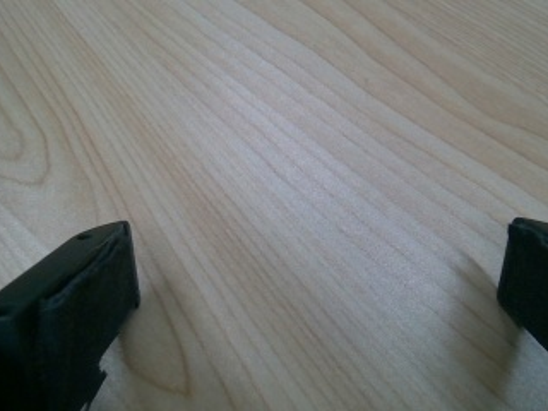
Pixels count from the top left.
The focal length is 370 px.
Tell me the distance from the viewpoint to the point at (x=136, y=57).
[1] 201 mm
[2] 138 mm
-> [2] 138 mm
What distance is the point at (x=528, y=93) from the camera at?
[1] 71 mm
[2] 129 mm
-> [2] 129 mm
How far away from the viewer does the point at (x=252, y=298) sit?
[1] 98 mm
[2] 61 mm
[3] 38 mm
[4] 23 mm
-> [1] 98 mm
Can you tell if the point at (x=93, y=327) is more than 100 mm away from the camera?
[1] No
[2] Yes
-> [1] No
